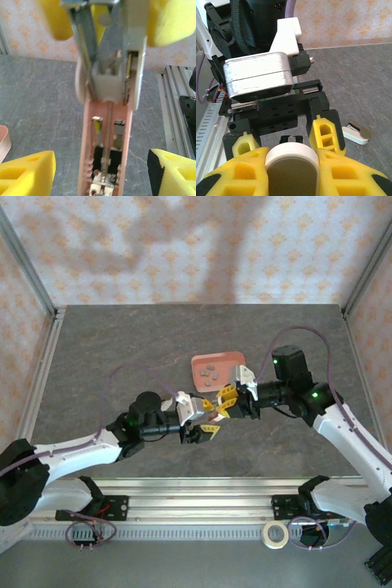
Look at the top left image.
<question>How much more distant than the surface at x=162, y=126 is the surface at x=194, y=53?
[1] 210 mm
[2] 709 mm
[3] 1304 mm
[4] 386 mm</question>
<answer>1</answer>
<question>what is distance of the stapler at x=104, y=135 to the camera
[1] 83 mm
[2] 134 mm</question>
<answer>1</answer>
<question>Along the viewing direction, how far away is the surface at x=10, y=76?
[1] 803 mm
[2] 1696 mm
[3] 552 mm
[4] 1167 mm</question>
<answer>3</answer>
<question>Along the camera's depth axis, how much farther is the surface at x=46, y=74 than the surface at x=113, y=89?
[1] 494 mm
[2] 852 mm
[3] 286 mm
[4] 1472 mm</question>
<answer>1</answer>
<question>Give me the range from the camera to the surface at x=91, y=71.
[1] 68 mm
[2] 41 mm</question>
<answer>1</answer>
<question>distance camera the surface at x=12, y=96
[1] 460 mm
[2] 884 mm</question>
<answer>1</answer>
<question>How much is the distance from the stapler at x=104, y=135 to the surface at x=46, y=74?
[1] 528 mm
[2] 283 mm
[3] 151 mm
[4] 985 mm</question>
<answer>1</answer>
